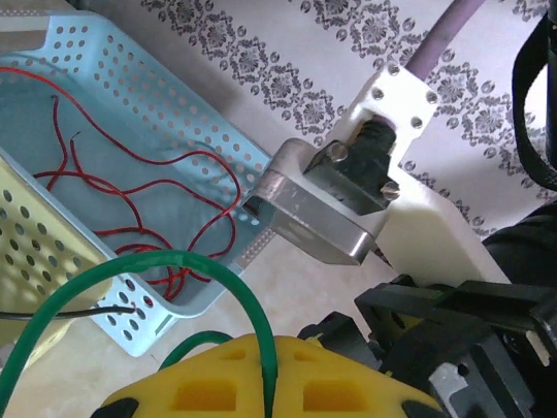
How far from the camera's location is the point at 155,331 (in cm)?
25.2

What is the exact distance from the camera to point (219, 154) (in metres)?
0.41

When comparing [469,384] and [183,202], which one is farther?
[183,202]

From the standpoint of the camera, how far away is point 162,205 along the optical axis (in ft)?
1.29

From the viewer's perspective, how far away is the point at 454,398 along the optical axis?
3.69 inches

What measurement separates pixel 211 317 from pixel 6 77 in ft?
0.95

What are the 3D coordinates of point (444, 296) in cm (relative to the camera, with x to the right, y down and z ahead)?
(4.8, 2.6, 12.0)

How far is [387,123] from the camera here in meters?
0.11

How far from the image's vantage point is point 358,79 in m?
0.53

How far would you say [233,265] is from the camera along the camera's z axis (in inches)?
10.92

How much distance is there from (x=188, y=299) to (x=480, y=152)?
403mm

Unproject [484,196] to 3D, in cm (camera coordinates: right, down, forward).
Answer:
(26.8, -1.6, 53.5)

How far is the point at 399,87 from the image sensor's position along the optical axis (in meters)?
0.11

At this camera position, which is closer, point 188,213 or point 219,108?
point 188,213

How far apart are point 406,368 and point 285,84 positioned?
51.8 cm

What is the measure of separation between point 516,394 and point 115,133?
419 millimetres

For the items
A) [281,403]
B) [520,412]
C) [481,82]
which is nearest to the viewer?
[281,403]

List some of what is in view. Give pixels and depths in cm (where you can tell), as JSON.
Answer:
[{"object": "blue basket", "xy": [200, 132], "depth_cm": 41.3}, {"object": "green cable", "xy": [149, 259]}]
